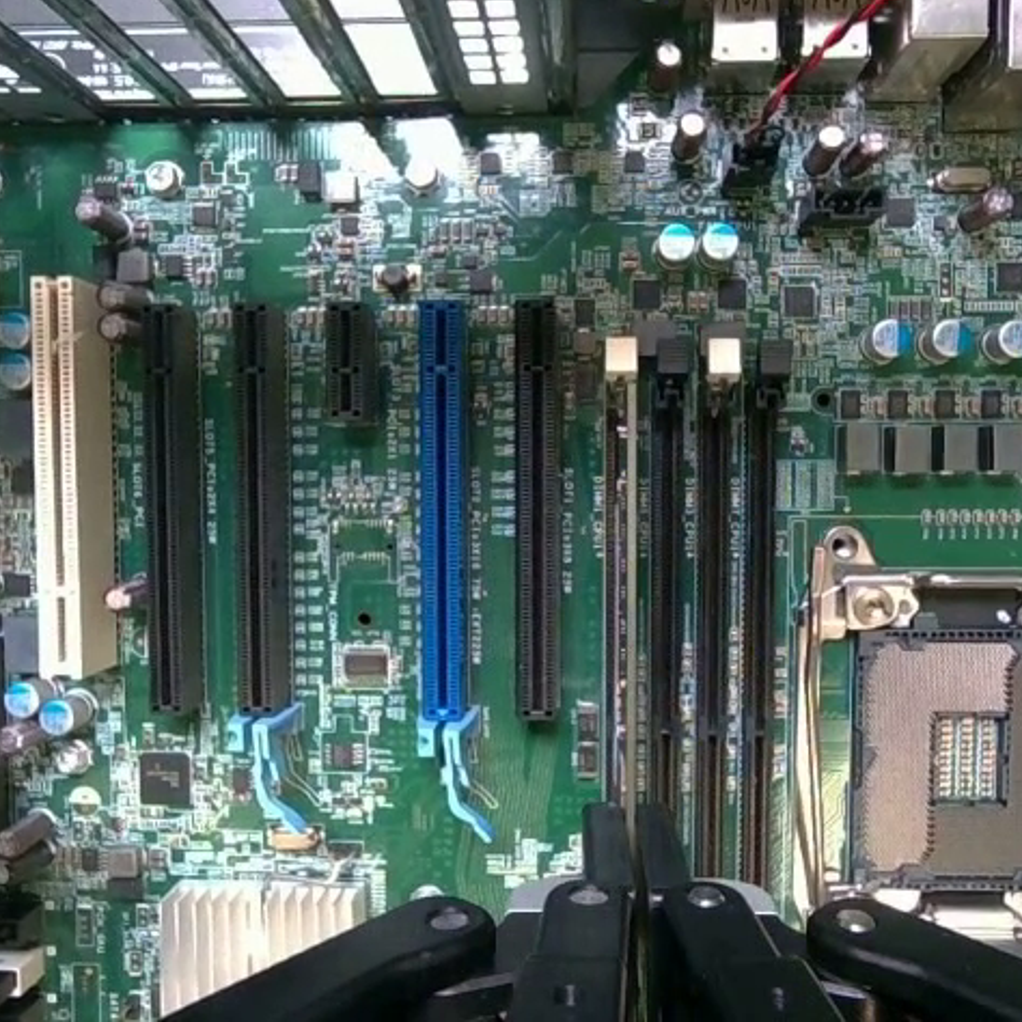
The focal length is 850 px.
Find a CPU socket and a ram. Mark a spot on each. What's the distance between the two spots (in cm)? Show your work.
CPU socket: at (973, 744), depth ≈ 18.8 cm
Ram: at (622, 591), depth ≈ 19.1 cm
Offset across the image ≈ 8.6 cm
Depth offset = 19.1 - 18.8 = 0.3 cm
Distance = sqrt(offset across the image^2 + depth offset^2) = sqrt(8.6^2 + 0.3^2) = 8.6 cm
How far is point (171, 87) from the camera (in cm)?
17.6
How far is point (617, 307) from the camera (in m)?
0.189
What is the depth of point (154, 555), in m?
0.186
